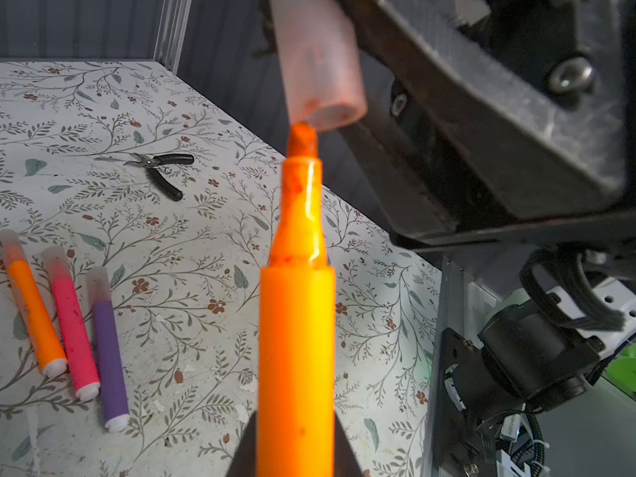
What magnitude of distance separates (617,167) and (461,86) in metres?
0.038

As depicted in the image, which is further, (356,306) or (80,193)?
(356,306)

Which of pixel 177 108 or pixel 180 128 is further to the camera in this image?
pixel 177 108

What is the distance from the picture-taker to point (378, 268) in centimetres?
53.2

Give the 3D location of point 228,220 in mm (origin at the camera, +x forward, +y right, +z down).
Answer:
(433, -122, -22)

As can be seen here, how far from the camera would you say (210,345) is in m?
0.300

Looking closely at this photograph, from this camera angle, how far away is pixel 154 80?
605 millimetres

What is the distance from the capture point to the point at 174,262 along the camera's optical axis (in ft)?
1.128

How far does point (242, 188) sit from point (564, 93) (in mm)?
462

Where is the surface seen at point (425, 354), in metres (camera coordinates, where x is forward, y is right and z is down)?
(0.445, 0.140, 0.142)

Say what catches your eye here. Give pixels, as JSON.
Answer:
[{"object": "translucent pinkish pen cap", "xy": [317, 68]}, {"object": "uncapped orange pen", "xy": [297, 353]}]

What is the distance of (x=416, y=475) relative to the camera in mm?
317

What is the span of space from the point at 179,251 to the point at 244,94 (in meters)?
0.461

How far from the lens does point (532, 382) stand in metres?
0.326

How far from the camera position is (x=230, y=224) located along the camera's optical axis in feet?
1.416

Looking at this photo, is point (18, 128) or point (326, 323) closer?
point (326, 323)

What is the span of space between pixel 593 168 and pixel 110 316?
0.302 m

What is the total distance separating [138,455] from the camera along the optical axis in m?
0.217
